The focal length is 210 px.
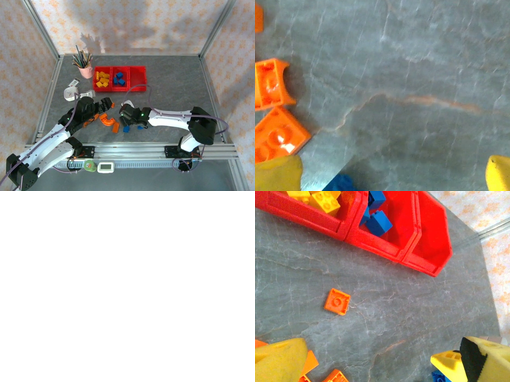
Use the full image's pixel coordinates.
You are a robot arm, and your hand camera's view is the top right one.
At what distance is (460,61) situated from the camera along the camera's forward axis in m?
0.15

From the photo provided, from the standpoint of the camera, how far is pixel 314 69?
164mm

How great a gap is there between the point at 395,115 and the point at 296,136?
0.231 feet

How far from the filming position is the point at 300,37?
16.7 cm

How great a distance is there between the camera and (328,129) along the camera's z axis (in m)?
0.16

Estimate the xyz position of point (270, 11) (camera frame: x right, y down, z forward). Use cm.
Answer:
(-9.0, -6.7, 17.0)

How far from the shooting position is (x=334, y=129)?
16.0 cm

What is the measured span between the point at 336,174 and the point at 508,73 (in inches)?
5.76

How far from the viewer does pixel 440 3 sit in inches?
6.25

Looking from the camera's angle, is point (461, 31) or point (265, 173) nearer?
point (265, 173)

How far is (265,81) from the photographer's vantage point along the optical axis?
5.91 inches

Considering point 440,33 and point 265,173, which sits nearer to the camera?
point 265,173

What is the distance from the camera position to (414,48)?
159 millimetres

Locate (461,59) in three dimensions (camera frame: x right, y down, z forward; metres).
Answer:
(0.059, -0.027, 0.155)

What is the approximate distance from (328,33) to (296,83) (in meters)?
0.04

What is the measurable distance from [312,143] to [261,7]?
0.372 feet

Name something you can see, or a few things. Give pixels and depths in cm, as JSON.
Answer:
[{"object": "orange brick", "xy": [264, 145], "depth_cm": 15.1}]
